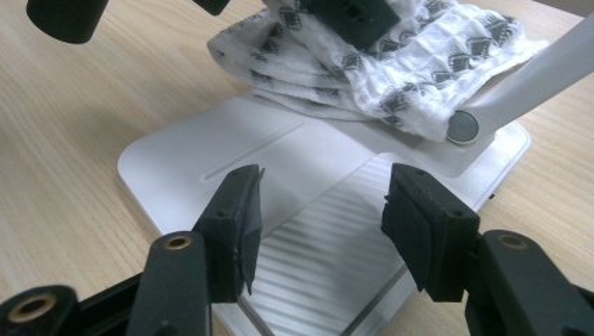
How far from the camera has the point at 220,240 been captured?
6.7 centimetres

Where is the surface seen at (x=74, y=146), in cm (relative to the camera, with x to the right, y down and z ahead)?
(-10.6, -1.1, 14.4)

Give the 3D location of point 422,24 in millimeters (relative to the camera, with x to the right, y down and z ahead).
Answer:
(57, -65, 136)

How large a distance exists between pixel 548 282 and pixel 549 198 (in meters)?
0.13

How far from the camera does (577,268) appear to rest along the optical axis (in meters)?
0.13

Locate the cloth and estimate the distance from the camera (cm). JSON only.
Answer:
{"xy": [392, 63], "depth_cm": 13.6}

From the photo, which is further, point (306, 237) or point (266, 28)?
point (266, 28)

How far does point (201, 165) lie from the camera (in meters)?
0.13

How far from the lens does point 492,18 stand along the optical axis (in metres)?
0.14

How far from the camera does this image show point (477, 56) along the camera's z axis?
0.13 meters

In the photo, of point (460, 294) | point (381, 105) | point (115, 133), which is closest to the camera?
point (460, 294)

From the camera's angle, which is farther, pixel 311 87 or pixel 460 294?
pixel 311 87

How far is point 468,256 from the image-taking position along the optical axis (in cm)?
6.6

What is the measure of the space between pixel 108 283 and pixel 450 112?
0.465 feet

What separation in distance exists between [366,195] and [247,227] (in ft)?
0.19

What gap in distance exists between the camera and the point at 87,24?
0.424 ft

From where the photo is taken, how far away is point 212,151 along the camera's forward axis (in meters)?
0.13

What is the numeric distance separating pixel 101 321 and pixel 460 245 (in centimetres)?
7.5
